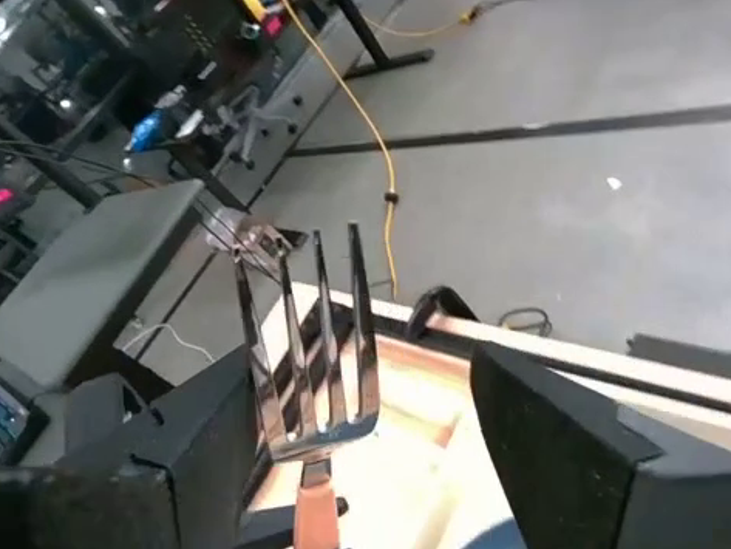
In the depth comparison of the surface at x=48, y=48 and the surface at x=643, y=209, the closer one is the surface at x=643, y=209.
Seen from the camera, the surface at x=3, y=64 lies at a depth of 2.73 metres.
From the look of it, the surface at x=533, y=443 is 0.08 metres from the camera.
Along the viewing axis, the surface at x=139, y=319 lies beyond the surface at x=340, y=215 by 0.48 metres.
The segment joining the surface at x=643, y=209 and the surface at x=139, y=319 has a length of 2.64 metres.
